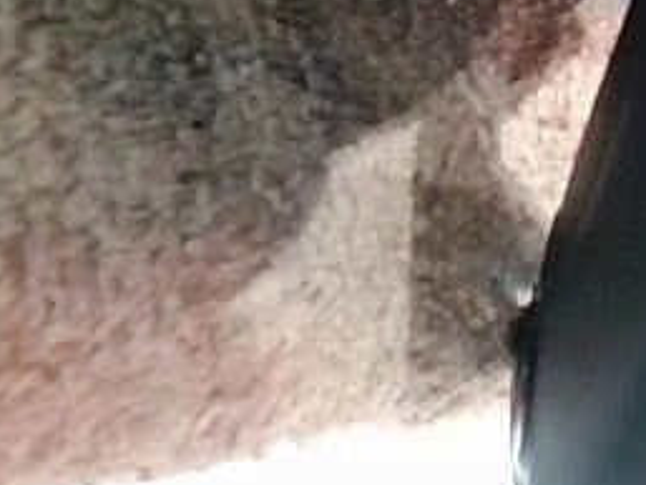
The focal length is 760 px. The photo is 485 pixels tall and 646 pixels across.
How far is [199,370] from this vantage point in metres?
0.083

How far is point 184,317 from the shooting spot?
0.080 meters

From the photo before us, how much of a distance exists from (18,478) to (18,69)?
4.0cm

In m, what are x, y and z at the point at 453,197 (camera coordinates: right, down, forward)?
(0.014, -0.005, 0.084)

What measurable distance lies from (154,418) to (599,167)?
0.051 metres

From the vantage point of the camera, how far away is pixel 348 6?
0.251 ft

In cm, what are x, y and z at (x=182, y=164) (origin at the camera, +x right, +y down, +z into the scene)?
(-1.3, -0.8, 7.5)

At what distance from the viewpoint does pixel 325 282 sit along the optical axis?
0.082 m

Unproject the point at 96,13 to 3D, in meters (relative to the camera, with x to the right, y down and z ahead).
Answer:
(-0.020, -0.020, 0.069)

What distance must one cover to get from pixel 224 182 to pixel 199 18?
0.62 inches

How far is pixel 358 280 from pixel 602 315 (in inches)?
1.09

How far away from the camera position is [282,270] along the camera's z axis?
8.1 cm

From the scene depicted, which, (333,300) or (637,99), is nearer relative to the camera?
(637,99)

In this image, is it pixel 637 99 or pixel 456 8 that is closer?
pixel 637 99

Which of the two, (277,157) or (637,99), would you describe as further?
(277,157)

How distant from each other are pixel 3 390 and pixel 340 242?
0.108 ft

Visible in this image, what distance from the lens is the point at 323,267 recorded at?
0.082 metres

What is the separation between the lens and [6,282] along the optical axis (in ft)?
0.242

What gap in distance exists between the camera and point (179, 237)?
0.077 meters

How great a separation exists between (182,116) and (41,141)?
12 millimetres

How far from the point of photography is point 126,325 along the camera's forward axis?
0.258 ft
